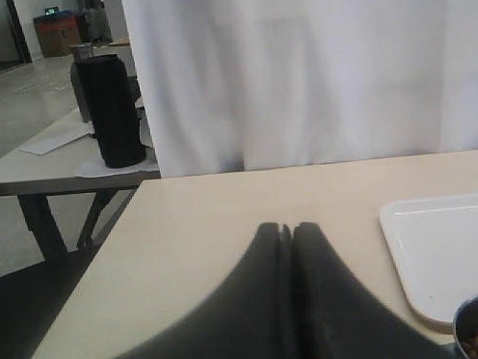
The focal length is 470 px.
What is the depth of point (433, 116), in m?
0.728
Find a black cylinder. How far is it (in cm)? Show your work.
Location: (102, 74)
Endpoints: (97, 55), (125, 166)
Apparent size = sqrt((125 - 97)**2 + (166 - 55)**2) = 114 px
Actual size ~ 20.0 cm
Depth = focal length * actual size / apparent size = 470 * 20.0 / 114 = 82.5 cm
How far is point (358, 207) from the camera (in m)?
0.627
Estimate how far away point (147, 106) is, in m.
0.728
